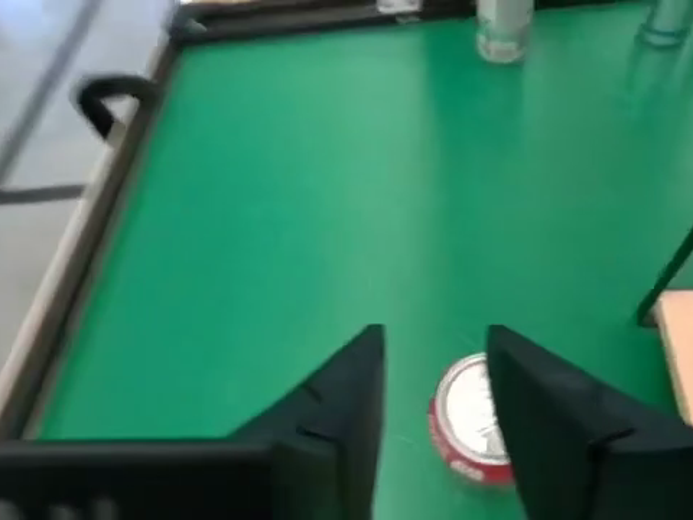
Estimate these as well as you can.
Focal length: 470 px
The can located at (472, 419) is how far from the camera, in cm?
22.6 cm, roughly.
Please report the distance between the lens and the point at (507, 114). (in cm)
Approximately 48.9 cm.
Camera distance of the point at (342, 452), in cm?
It's roughly 6.1 cm from the lens.
